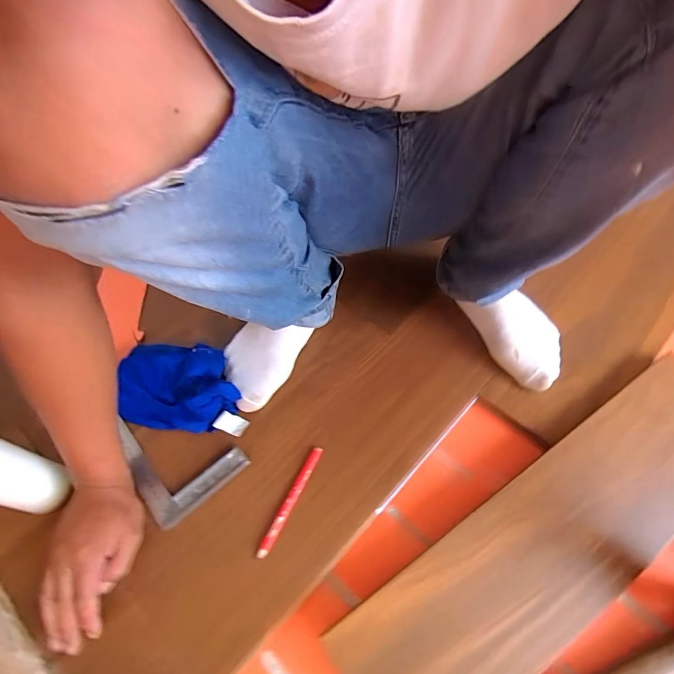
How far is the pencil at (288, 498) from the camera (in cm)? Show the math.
Opposite edges: (319, 447), (258, 559)
Real size across the view ≈ 15.4 cm
Size in the image = √((319 − 258)² + (559 − 447)²) = 128 px
Focal length ≈ 390 px
Distance from the camera = focal length × real size / size in the image = 390 × 15.4 / 128 = 46.9 cm
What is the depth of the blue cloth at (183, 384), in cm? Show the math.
Opposite edges: (118, 391), (240, 392)
Real size across the view ≈ 16.6 cm
Size in the image = √((240 − 118)² + (392 − 391)²) = 122 px
Distance from the camera = focal length × real size / size in the image = 390 × 16.6 / 122 = 53.1 cm
